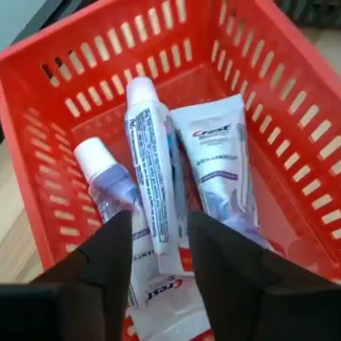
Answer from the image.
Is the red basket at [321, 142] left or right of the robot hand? right
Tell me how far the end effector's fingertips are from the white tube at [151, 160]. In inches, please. about 1.4 in
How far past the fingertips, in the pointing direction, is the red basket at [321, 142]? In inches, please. about 0.5 in
